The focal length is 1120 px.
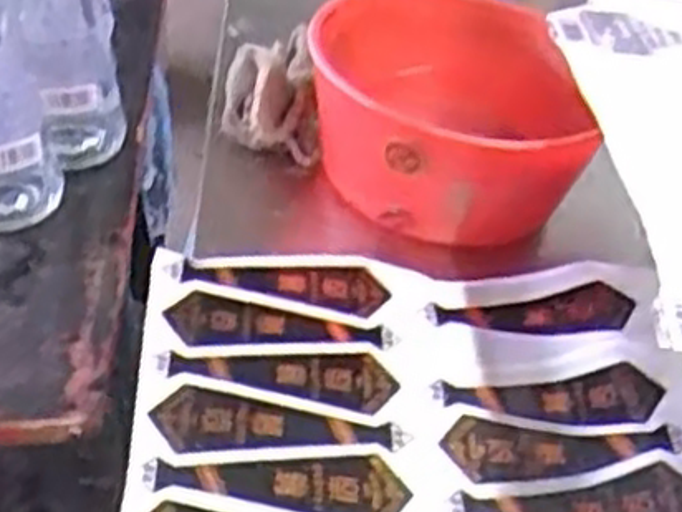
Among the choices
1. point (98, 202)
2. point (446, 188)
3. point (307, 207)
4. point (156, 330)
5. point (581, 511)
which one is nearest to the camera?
point (581, 511)

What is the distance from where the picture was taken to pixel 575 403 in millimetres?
519

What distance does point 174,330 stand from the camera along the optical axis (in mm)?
515

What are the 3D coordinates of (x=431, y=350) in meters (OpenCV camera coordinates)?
(0.043, 0.045, 0.538)

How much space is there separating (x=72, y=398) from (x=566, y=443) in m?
0.235

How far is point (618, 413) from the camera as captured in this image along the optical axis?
51.0cm

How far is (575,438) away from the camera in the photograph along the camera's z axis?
0.500 meters

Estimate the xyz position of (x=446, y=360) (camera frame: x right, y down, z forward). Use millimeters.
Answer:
(50, 50, 534)

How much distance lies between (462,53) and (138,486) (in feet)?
1.166

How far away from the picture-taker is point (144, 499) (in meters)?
0.439

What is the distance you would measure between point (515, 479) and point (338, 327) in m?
0.115

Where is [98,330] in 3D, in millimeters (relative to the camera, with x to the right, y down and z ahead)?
(-125, 39, 587)

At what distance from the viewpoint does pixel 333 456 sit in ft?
1.542

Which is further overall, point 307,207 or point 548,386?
point 307,207

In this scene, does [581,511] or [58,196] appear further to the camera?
[58,196]

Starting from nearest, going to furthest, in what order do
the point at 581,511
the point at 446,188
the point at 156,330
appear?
the point at 581,511, the point at 156,330, the point at 446,188

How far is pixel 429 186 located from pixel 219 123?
0.489ft

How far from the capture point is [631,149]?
1.898 feet

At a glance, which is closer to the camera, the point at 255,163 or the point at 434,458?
the point at 434,458

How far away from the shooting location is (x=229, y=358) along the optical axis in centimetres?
50.6

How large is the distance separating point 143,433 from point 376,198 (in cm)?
19.5

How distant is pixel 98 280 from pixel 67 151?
12.1cm

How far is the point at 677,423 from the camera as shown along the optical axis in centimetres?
49.8
